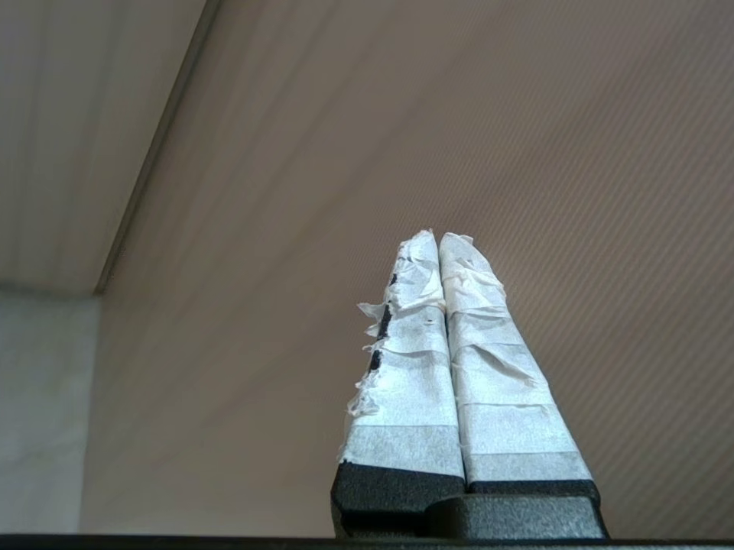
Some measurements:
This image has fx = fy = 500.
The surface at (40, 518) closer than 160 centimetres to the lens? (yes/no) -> yes
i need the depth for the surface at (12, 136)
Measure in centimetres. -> ~48.9 centimetres
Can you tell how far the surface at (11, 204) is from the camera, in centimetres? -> ~57.8 centimetres
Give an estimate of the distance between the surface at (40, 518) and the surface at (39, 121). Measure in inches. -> ~19.9 inches
